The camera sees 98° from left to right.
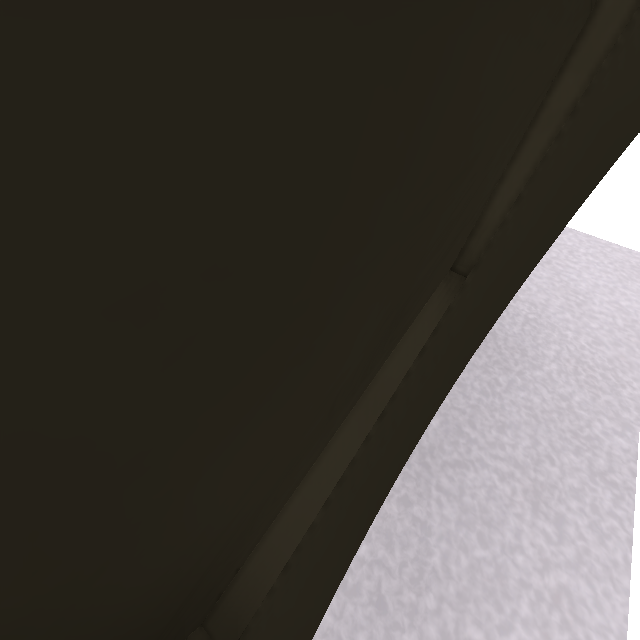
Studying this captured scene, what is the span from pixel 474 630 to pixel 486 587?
0.17m

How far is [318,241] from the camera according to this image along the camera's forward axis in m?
0.32

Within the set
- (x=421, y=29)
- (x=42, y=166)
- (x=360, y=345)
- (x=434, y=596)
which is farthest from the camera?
(x=434, y=596)

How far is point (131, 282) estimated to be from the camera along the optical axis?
6.46 inches

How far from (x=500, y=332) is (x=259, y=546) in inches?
83.96

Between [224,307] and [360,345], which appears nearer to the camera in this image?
[224,307]

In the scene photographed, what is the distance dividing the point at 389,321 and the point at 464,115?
707 millimetres

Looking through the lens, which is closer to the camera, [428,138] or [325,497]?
[428,138]

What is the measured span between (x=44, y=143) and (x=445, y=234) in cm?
123.2

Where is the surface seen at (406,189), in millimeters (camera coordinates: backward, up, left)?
(-471, 223, -148)

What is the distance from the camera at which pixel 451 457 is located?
5.278 ft

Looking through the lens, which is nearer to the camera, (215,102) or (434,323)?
(215,102)

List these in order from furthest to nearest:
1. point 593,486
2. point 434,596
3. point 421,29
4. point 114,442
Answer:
1. point 593,486
2. point 434,596
3. point 421,29
4. point 114,442

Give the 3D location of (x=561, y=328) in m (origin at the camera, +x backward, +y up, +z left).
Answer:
(-2.185, -0.067, -1.914)

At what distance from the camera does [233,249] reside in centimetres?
21.7

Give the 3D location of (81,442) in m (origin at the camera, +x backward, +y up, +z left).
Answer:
(-0.194, -0.086, 0.168)

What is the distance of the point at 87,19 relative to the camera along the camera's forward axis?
10.0 centimetres

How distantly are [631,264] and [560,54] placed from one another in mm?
2564

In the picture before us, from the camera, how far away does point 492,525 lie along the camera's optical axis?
1.42 meters

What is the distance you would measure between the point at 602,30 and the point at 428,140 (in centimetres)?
174.5

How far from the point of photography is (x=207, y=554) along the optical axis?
649 mm

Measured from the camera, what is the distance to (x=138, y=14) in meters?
0.11

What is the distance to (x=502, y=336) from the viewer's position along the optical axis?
2.12m
